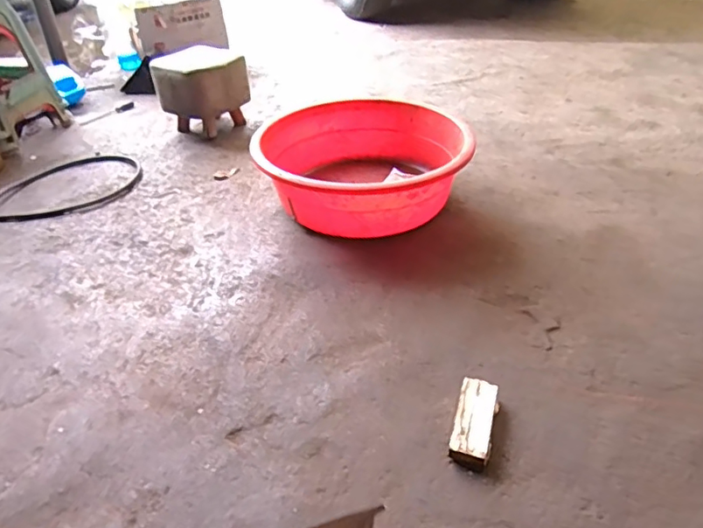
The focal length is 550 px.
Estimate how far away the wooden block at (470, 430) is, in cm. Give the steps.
Endpoints: (484, 380), (465, 467)
Real size ≈ 14.9 cm
Apparent size = √((484 − 465)² + (467 − 380)²) = 89 px
Depth = focal length × real size ÷ apparent size = 550 × 14.9 ÷ 89 = 92.1 cm
